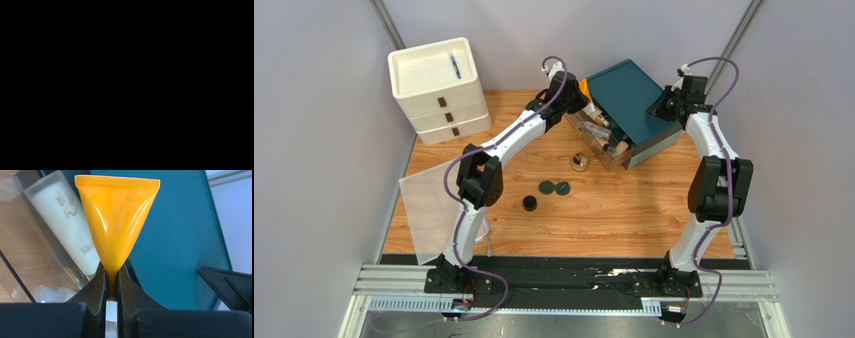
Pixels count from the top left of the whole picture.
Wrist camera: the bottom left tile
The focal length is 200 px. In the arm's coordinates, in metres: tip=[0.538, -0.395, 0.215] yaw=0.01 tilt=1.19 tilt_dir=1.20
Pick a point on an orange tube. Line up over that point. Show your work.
Orange tube: pixel (117, 221)
Going straight down, the gripper lands at: (24, 269)
Offset right in the image ≈ -0.028 m (measured in the arm's xy plane; from this camera angle, the point appears right of the landing spot)
Offset up in the image ≈ 0.023 m
Image right, in the arm's axes = (cos(yaw), sin(yaw)) = (cos(0.01), sin(0.01)) = (1.000, 0.010)
Image up, in the arm's axes = (-sin(yaw), cos(yaw)) = (-0.010, 1.000)
Move = offset right * image right + offset up * image up = -0.028 * (1.000, 0.010) + 0.023 * (-0.010, 1.000) = (-0.028, 0.023) m
Target = tip + move = (0.538, -0.395) + (-0.028, 0.023) = (0.510, -0.372) m
Length of the move = sqrt((-0.028)^2 + 0.023^2) = 0.036 m
Lined up already (within 0.02 m)? 0.036 >= 0.02, so no
